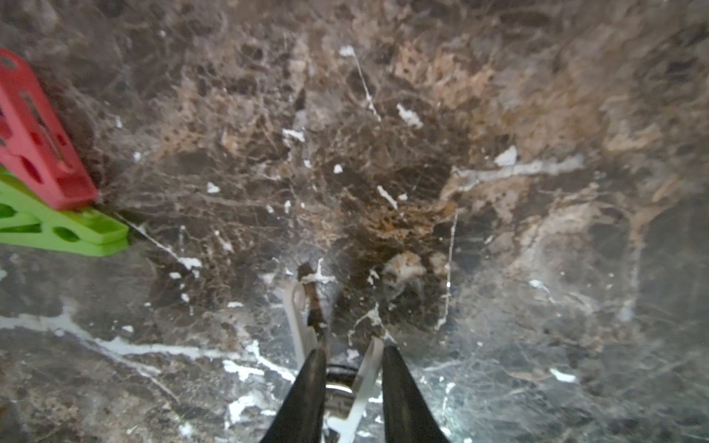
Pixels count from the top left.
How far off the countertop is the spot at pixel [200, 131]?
around 0.00m
